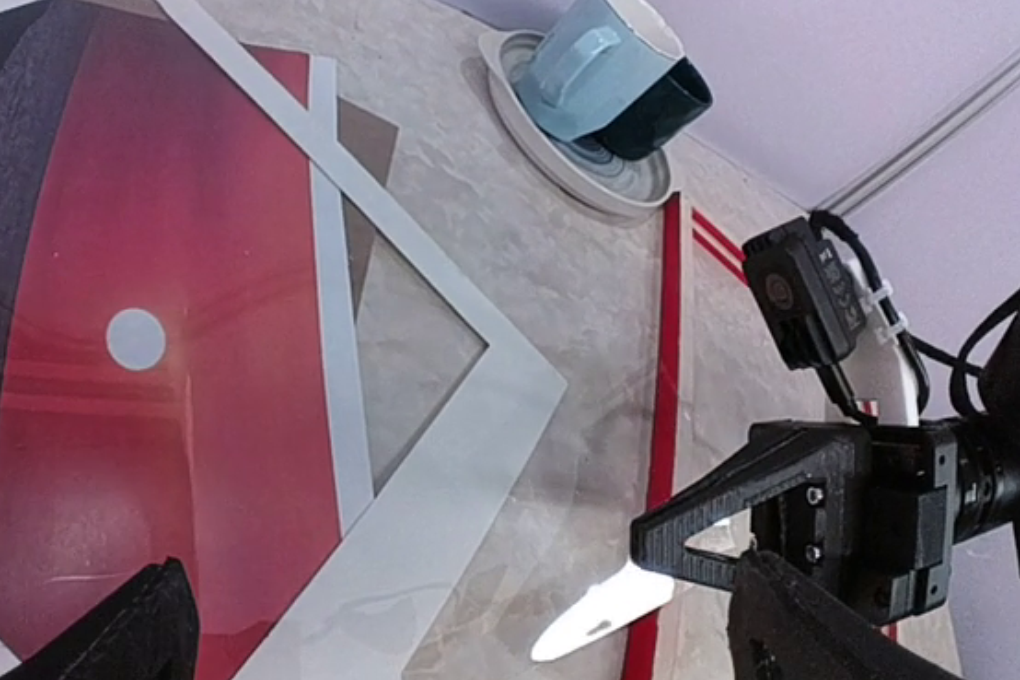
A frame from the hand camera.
Tell me the width of the pale blue cup in the real world.
Looks like 0.074 m.
I want to know how far the pale blue cup is from the camera.
Looks like 0.398 m.
